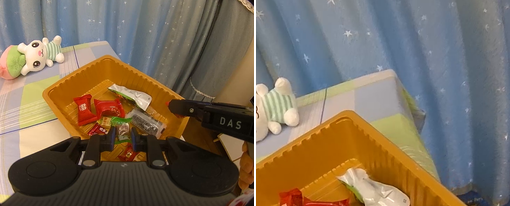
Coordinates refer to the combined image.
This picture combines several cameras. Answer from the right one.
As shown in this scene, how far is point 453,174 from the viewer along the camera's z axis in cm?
102.9

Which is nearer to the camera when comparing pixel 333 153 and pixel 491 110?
pixel 333 153

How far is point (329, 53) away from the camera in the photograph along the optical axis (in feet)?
2.414

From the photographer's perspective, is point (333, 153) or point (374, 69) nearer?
point (333, 153)

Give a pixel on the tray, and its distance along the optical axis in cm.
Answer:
(294,146), 35.6 cm

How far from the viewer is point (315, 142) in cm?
36.8

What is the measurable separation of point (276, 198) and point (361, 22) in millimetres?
477

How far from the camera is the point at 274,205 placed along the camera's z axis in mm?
344

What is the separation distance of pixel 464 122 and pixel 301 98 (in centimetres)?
56.2

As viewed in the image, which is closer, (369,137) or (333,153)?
(369,137)

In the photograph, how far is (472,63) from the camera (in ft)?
2.538

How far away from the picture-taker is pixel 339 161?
0.386m

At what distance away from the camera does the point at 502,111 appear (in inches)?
29.92

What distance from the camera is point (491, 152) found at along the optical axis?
874 millimetres

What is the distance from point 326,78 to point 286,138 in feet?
0.980

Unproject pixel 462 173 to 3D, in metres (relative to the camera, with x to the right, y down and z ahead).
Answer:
(0.337, 0.281, 1.033)

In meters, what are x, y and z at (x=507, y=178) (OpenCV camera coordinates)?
(0.495, 0.269, 0.916)

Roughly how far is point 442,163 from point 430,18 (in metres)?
0.559
